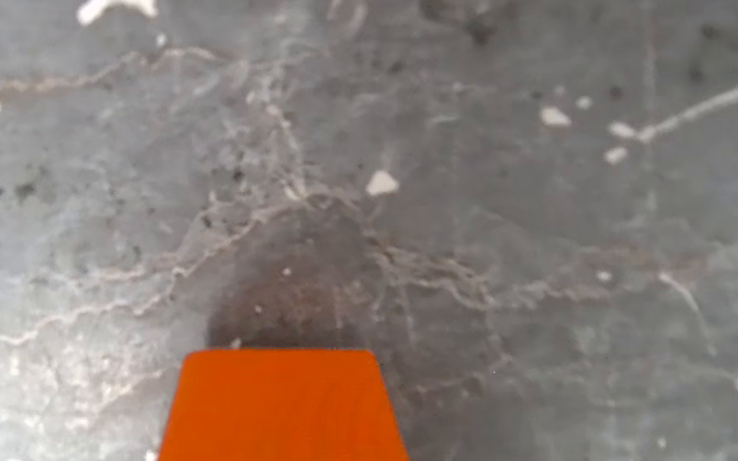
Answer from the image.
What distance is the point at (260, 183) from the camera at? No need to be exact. 9 cm
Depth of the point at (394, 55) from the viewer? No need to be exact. 9 cm
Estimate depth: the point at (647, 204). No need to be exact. 10 cm
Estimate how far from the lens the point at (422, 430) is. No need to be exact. 11 cm
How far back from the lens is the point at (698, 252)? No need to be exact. 10 cm
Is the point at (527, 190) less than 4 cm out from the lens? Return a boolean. false
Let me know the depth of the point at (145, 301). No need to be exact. 10 cm
